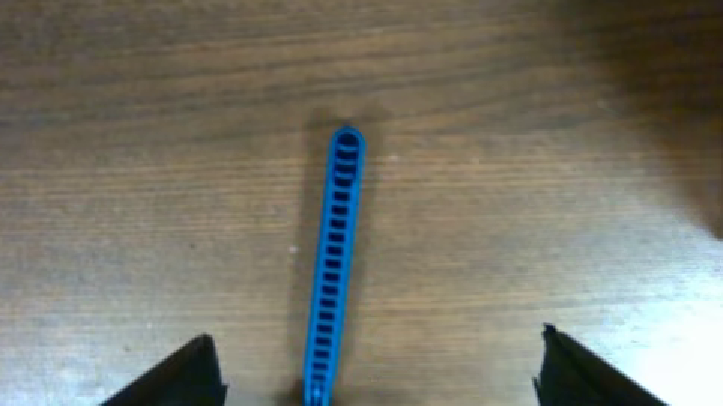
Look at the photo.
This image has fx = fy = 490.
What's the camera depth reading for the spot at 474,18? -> About 15.7 cm from the camera.
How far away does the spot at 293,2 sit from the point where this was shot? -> Somewhere near 15.8 cm.
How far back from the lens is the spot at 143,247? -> About 17.2 cm.
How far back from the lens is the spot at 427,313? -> Its depth is about 17.3 cm.
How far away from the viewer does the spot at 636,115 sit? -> It's about 16.1 cm away.
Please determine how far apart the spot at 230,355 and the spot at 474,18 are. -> Somewhere around 14.3 cm.
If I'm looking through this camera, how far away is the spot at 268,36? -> Its depth is about 16.0 cm.
